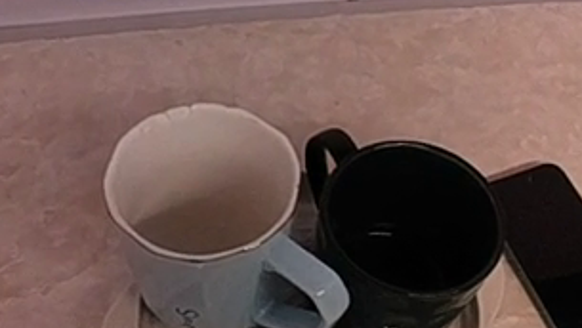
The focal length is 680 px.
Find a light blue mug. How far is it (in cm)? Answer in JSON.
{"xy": [203, 180], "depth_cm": 32.0}
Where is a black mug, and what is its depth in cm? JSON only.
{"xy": [407, 229], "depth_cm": 36.0}
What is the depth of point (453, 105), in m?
0.495
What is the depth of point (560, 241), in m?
0.406
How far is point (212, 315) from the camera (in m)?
0.288
